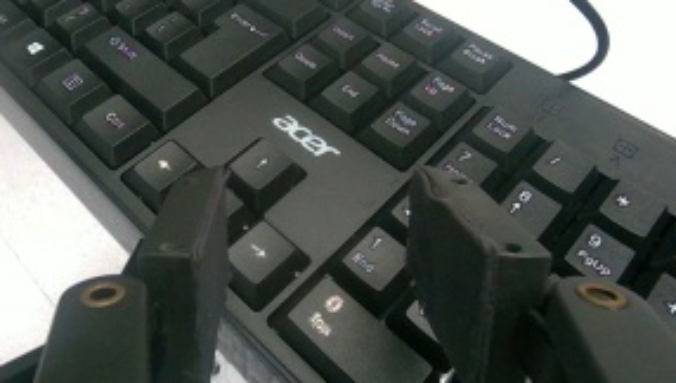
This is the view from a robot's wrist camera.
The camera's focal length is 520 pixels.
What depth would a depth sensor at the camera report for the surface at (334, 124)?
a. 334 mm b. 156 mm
b
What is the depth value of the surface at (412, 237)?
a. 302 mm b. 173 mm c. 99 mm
c
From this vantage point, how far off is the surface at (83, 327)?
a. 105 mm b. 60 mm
b
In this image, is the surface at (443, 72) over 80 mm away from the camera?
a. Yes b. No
a
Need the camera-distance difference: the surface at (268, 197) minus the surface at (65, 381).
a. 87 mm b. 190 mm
a
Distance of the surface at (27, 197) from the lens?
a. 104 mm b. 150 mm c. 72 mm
b
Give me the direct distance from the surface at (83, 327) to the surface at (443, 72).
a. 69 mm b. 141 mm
b
